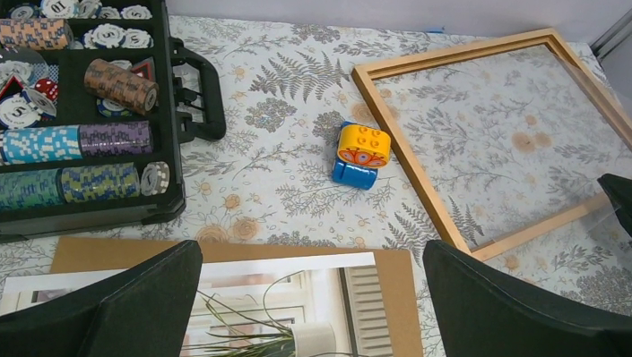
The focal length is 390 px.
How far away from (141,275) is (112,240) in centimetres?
37.2

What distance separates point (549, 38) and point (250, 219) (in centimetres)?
65.8

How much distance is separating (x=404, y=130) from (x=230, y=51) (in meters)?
0.286

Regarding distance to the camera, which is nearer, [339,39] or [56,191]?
[56,191]

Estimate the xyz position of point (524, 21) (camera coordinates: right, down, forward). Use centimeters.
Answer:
(38.4, -28.8, 71.2)

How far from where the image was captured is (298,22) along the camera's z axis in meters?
0.642

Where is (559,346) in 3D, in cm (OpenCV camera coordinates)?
(4.3, 3.0, 6.5)

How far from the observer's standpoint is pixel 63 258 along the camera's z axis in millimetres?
407

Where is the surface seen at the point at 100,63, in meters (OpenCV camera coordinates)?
(-0.237, -0.127, 0.430)

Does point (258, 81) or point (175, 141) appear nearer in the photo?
point (175, 141)

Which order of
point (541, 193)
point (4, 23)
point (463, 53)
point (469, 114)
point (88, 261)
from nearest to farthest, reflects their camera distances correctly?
point (88, 261) → point (4, 23) → point (541, 193) → point (469, 114) → point (463, 53)

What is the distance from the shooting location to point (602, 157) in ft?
2.054

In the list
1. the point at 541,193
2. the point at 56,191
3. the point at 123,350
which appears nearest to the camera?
the point at 123,350

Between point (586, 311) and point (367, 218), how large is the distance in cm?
42.2

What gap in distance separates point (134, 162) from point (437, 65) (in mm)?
496

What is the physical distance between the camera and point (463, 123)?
0.605m

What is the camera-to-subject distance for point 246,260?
439mm

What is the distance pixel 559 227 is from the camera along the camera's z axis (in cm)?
54.5

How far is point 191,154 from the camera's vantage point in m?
0.494

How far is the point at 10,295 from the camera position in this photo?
38.2cm

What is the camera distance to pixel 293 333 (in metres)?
0.410

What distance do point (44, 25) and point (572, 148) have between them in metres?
0.766

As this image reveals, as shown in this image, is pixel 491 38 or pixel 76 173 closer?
pixel 76 173
